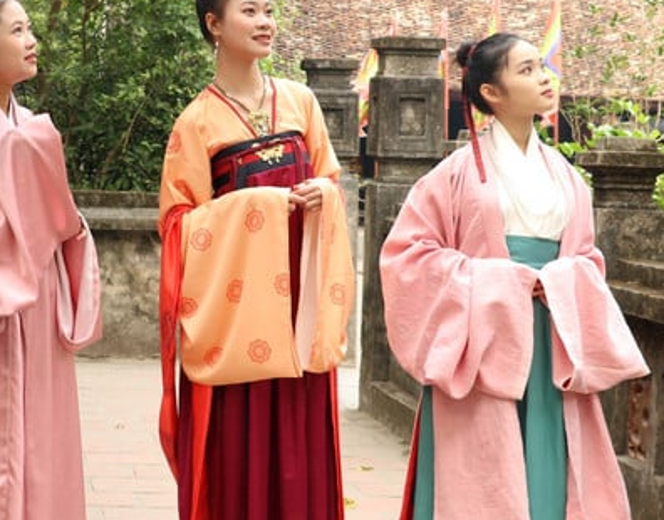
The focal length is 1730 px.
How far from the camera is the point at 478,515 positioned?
4.96 m

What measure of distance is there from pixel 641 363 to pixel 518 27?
80.3 feet

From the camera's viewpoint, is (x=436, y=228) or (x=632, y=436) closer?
(x=436, y=228)

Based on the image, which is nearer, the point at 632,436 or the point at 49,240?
the point at 49,240

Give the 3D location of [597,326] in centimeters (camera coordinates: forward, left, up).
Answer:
(507, -77, -19)

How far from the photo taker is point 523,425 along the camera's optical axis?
16.6ft

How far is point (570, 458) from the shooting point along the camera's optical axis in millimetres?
5057

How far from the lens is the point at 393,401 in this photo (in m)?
9.56

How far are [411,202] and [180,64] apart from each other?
882 centimetres

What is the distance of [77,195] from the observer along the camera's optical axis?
12882mm

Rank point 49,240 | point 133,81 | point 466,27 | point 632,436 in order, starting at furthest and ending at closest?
point 466,27 → point 133,81 → point 632,436 → point 49,240

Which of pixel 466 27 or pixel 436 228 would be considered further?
pixel 466 27

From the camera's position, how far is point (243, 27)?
523 cm

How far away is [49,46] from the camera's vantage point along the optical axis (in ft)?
45.5

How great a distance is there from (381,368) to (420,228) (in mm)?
4944

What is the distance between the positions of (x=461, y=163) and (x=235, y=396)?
0.99 m

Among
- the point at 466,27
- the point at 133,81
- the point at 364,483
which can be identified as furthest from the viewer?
the point at 466,27

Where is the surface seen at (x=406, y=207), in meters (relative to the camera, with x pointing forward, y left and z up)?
(5.19, -0.22, 0.16)

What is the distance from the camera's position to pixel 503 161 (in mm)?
5158

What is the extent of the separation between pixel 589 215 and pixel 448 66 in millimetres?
20418

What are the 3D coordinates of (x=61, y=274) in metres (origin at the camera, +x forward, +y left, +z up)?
(4.83, 0.76, -0.04)

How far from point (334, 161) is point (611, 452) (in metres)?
1.26

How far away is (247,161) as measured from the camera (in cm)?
527
